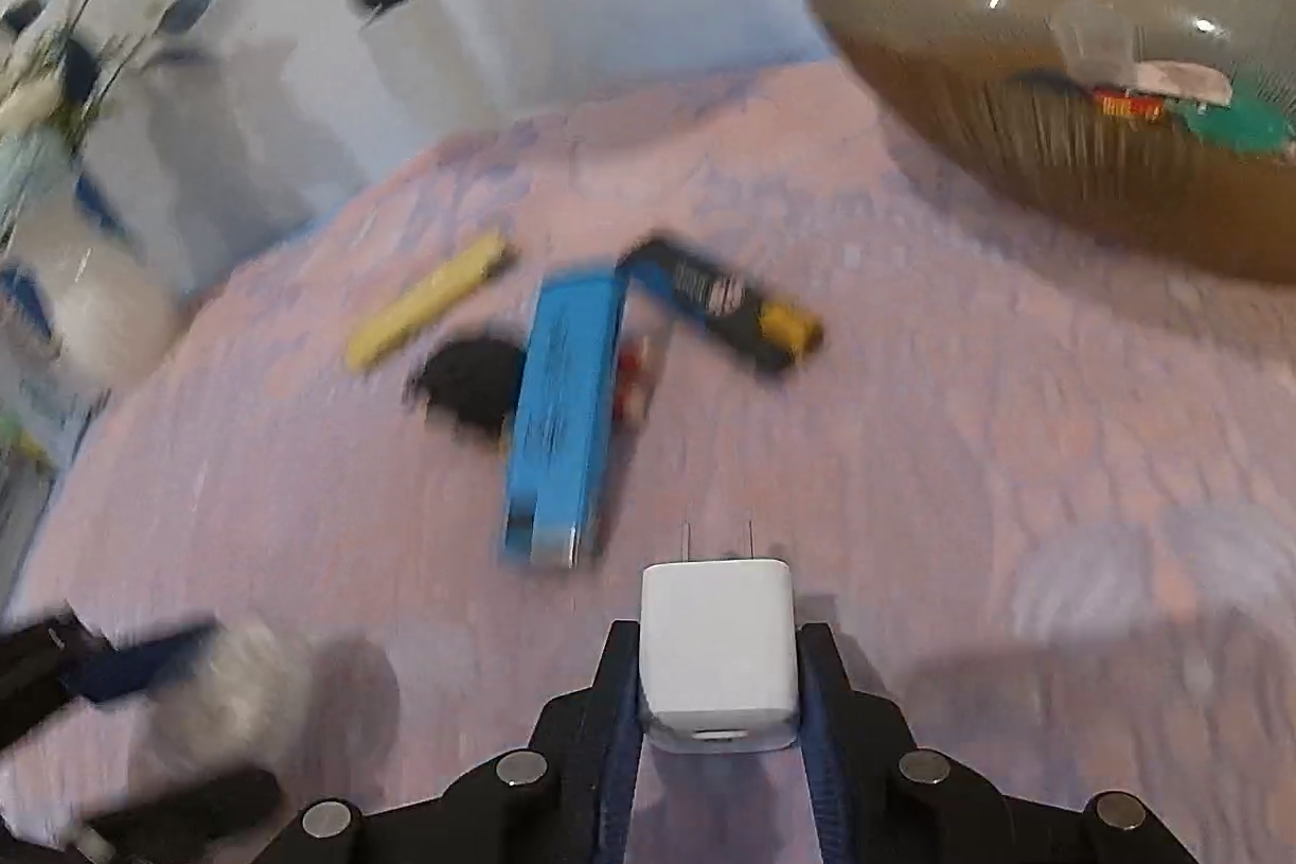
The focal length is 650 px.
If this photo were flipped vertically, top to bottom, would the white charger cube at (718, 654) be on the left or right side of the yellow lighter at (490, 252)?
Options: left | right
right

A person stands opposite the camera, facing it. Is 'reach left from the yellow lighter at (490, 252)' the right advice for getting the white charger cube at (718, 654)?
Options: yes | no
yes

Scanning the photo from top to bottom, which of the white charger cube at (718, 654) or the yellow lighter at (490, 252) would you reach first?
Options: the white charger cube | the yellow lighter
the yellow lighter

